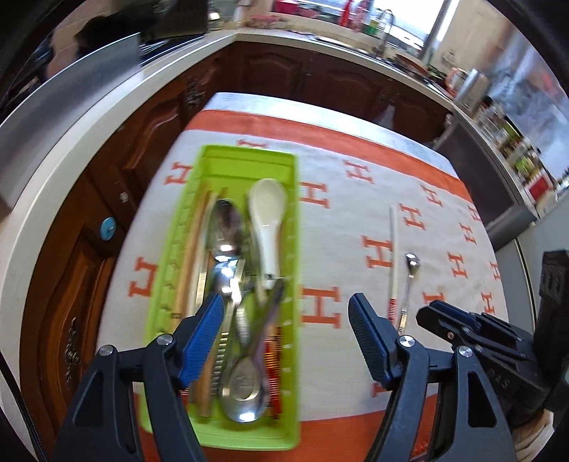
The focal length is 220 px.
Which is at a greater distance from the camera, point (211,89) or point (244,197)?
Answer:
point (211,89)
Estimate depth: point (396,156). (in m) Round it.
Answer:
0.39 m
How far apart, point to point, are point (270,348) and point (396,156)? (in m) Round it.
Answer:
0.43 m
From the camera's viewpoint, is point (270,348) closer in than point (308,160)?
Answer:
yes
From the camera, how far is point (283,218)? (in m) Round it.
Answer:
0.24 m
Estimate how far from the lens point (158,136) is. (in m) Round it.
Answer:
0.38 m
